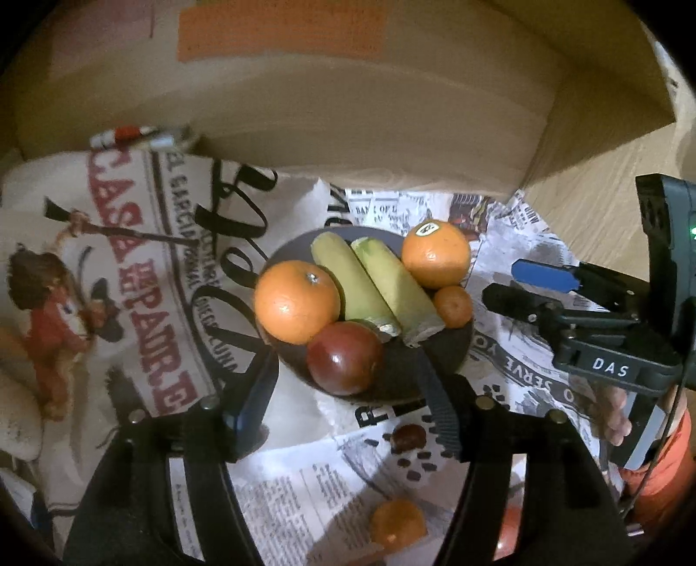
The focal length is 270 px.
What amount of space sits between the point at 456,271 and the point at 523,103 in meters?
0.311

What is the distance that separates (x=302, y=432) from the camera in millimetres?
161

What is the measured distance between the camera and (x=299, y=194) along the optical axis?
26.5 centimetres

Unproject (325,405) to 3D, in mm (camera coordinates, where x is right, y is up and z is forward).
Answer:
(-16, -90, 177)

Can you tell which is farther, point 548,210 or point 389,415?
point 548,210

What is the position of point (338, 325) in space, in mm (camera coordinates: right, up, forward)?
(-6, -28, 165)

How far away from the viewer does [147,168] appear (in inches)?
5.20

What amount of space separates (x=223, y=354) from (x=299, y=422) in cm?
8.0

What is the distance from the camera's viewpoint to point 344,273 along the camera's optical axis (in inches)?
8.59

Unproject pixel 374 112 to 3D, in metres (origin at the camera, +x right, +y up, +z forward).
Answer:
(0.030, 0.190, 0.259)

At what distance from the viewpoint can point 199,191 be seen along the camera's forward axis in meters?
0.169

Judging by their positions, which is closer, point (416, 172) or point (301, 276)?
point (301, 276)

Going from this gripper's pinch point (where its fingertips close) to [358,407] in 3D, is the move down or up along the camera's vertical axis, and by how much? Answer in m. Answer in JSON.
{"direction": "down", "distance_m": 0.058}

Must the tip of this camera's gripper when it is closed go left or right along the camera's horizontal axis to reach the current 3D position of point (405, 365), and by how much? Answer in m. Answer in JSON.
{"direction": "right", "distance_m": 0.045}

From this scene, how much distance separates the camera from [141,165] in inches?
5.04

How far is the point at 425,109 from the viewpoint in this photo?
0.268 m

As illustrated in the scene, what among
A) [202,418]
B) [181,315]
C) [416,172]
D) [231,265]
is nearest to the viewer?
[202,418]

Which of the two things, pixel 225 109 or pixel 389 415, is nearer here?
pixel 389 415

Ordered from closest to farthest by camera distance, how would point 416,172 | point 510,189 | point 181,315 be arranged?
point 181,315, point 416,172, point 510,189

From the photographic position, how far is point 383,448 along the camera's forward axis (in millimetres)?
160

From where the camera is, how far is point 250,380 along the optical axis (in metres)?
0.088

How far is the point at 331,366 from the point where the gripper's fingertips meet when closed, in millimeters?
25

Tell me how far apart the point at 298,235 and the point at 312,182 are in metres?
0.059

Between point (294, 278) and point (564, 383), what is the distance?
0.286m

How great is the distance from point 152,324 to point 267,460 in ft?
0.498

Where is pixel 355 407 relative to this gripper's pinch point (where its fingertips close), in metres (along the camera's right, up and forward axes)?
(0.006, -0.058, 0.049)

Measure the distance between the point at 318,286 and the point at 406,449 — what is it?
0.131m
